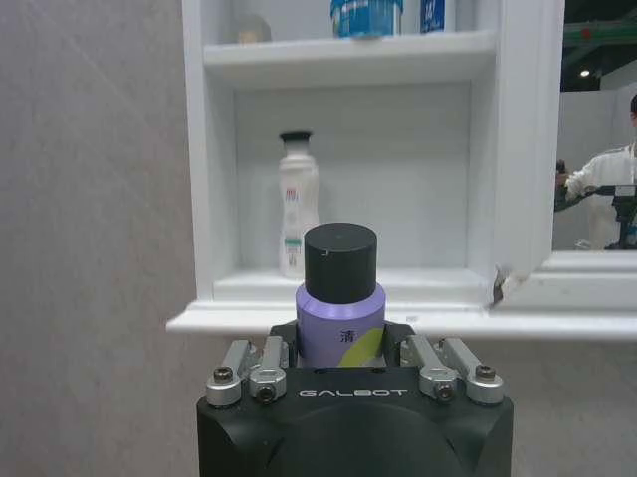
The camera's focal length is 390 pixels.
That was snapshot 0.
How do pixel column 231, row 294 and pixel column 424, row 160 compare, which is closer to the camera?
Pixel column 231, row 294.
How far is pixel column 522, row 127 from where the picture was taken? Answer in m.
~0.327 m.
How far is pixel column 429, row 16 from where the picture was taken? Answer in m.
~0.393 m.
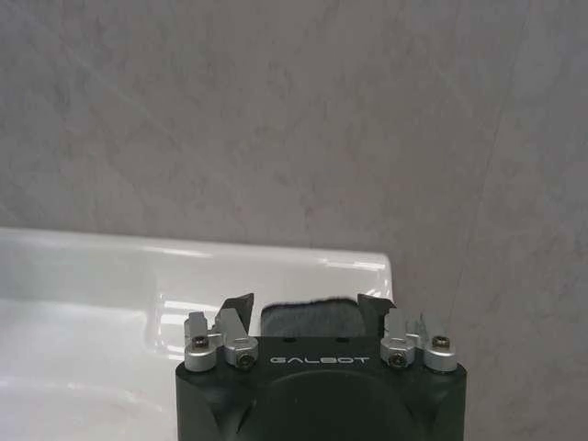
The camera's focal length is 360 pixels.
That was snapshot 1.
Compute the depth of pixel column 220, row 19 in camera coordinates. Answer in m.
~0.280 m.
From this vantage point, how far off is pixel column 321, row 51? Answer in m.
~0.284 m.
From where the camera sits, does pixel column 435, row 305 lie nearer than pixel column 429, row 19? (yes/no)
No.
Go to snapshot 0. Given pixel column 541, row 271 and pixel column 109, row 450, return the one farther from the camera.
Pixel column 109, row 450.
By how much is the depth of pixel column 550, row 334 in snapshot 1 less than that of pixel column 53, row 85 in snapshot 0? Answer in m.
0.102 m.
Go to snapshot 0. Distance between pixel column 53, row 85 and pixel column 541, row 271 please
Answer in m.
~0.594 m.
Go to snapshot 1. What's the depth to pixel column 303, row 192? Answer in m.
~0.332 m.
